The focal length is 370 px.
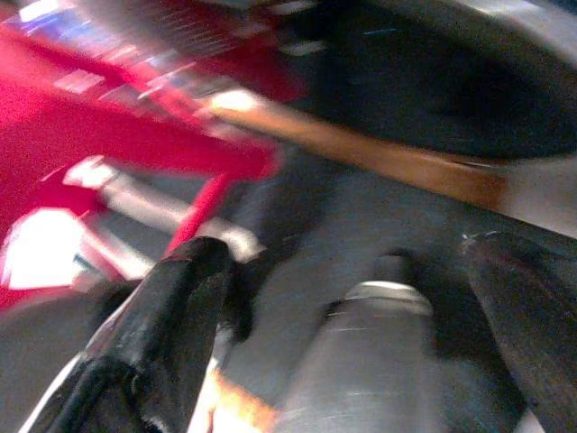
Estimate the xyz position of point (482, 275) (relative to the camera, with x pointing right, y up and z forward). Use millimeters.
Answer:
(47, -15, 88)

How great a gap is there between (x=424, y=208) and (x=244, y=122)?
0.395 meters

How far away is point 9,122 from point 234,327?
15.76 inches

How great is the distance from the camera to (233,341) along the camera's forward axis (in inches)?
23.66

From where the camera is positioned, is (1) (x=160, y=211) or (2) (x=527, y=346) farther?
(1) (x=160, y=211)

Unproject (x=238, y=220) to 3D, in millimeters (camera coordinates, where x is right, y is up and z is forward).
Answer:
(-100, -16, 723)

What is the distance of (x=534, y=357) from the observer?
7.5 centimetres

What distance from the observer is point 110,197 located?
903 millimetres

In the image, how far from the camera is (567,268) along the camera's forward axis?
0.248ft

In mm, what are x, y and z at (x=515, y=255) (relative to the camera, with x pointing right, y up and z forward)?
(49, -9, 79)

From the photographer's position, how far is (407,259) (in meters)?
0.588

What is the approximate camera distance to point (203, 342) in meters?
0.075

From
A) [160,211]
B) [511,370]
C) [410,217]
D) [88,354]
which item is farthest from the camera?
[160,211]

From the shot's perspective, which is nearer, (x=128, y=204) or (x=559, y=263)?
(x=559, y=263)

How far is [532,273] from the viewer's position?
7.2 centimetres

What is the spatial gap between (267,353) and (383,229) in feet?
1.035

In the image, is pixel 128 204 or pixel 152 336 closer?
pixel 152 336

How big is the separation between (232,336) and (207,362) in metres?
0.536

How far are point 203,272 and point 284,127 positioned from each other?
2.255 ft

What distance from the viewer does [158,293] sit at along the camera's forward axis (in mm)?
67

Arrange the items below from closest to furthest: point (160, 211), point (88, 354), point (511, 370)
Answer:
point (88, 354), point (511, 370), point (160, 211)

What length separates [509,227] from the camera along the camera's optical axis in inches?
22.46

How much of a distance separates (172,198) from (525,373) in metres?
0.829
